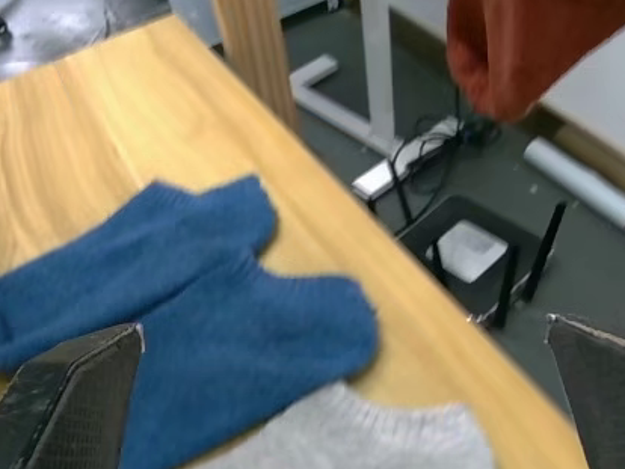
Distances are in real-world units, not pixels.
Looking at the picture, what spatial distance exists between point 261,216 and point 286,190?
0.099ft

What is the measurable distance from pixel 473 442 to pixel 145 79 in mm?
372

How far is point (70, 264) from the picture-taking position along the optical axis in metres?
0.32

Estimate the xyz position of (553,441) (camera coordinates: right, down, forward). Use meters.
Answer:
(0.093, 0.080, 0.224)

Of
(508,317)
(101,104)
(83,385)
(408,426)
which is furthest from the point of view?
(508,317)

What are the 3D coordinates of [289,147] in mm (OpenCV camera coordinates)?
(-15, -55, 378)

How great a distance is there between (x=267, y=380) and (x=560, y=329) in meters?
0.17

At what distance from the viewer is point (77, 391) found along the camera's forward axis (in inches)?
2.86

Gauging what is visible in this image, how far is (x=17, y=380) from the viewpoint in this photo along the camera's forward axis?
73 mm

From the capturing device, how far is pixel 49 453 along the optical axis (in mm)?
64

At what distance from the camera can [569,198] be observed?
3.720ft

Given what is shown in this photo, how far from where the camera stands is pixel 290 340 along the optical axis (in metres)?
0.27

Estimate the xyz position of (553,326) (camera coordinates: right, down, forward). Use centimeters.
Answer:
(4.2, 1.6, 10.4)

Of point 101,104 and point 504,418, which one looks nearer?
point 504,418

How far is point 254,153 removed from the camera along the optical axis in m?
0.38

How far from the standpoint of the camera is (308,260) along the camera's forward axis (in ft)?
1.01

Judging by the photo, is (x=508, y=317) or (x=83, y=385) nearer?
(x=83, y=385)

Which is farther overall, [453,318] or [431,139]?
[431,139]

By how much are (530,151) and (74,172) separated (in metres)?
1.01

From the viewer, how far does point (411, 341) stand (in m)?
0.26

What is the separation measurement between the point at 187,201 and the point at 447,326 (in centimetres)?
16.4

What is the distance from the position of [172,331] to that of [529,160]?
42.67 inches

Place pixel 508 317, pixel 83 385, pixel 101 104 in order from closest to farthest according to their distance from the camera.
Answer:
pixel 83 385, pixel 101 104, pixel 508 317
